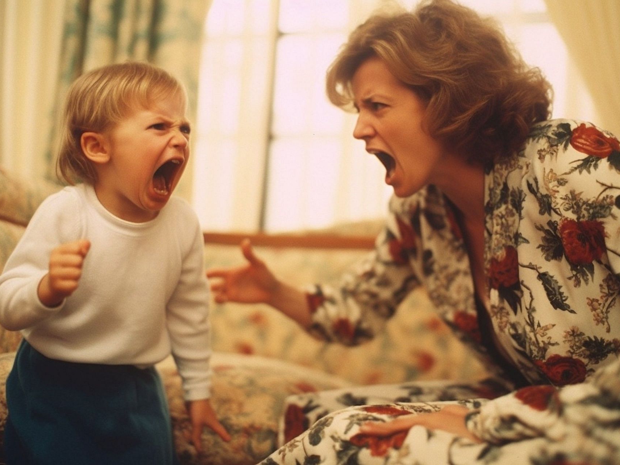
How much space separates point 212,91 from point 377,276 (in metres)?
1.37

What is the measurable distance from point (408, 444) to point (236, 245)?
54.4 inches

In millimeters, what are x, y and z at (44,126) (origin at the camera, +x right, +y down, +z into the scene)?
(-1153, -460, 2264)

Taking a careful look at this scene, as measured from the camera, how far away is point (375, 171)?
2.09 meters

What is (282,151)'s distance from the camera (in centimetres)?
235

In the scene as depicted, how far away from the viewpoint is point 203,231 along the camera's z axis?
82.8 inches

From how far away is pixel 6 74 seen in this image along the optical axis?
229 centimetres

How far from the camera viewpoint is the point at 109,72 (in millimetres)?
903

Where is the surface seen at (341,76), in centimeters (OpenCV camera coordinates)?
(7, -36, 119)

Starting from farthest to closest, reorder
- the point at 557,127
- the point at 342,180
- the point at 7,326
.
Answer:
the point at 342,180, the point at 557,127, the point at 7,326

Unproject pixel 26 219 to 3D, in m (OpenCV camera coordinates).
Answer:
(-0.72, -0.03, 1.34)

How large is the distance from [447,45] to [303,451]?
0.79 m

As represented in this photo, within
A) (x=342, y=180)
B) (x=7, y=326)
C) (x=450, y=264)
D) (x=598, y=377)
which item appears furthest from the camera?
(x=342, y=180)

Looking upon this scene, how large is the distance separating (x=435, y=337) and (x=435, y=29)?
957mm

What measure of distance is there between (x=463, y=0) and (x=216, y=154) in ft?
3.93

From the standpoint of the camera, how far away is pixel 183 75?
2.19 metres

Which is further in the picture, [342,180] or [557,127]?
[342,180]

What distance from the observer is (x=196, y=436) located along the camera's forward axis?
100cm

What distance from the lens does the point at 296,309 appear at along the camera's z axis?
4.43 ft

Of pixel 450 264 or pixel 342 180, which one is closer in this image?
pixel 450 264

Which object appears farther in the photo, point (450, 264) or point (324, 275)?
point (324, 275)

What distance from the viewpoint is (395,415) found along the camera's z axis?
716 mm

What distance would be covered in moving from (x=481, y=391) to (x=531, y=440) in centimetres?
68
